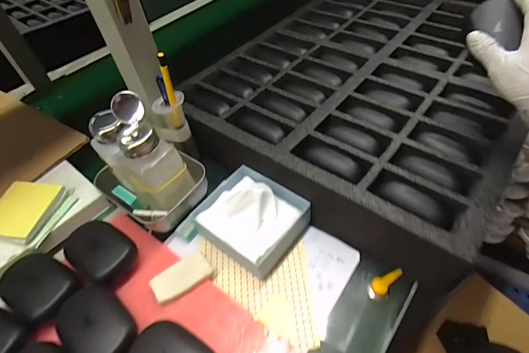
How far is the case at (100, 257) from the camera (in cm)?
36.2
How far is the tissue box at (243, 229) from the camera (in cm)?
38.9
